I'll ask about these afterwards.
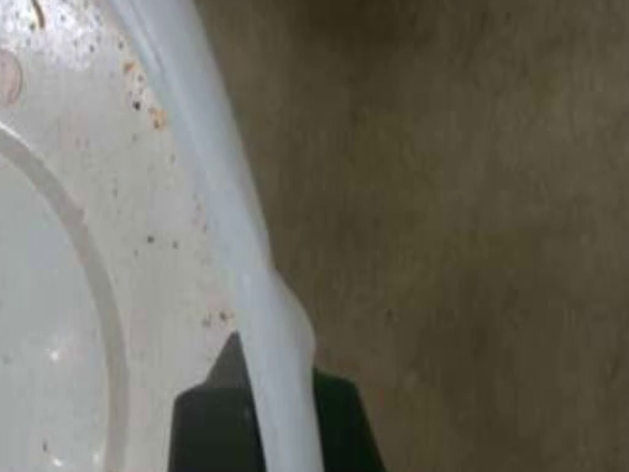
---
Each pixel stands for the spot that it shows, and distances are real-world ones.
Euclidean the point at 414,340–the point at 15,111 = 25.9 inches
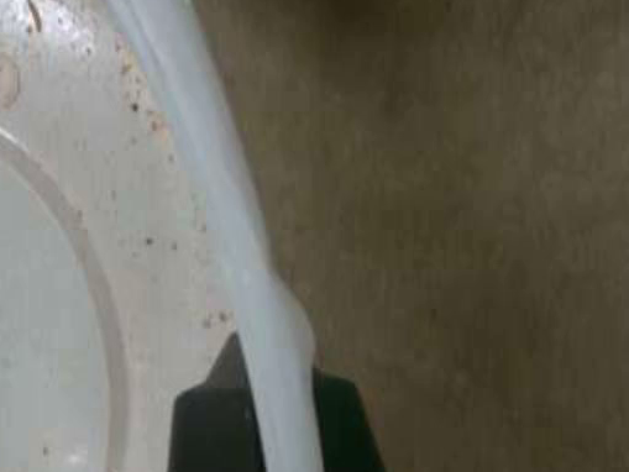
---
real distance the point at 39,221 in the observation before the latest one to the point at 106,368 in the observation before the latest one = 1.5 inches
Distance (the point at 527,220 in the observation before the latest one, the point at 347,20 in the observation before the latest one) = 10.6 inches
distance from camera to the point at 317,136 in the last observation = 30.2 inches
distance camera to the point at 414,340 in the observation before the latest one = 30.5 inches
